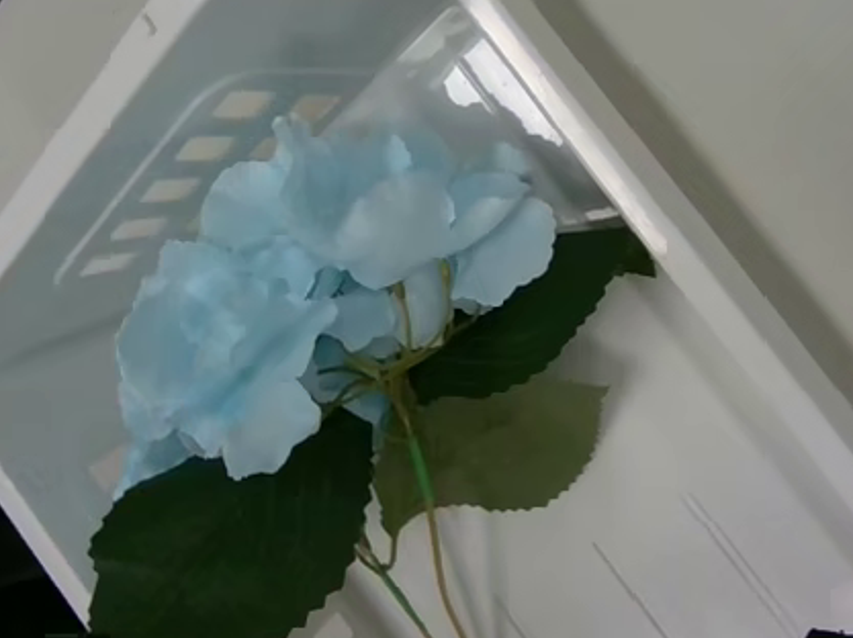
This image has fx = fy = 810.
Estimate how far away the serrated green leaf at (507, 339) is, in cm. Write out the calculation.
Actual size ≈ 8.6 cm
Edges: (440, 397), (632, 234)
Size in the image = √((632 − 440)² + (397 − 234)²) = 252 px
Depth = focal length × actual size / size in the image = 810 × 8.6 / 252 = 27.6 cm
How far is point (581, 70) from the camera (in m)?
0.28
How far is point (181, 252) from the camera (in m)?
0.26
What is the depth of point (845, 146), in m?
0.28
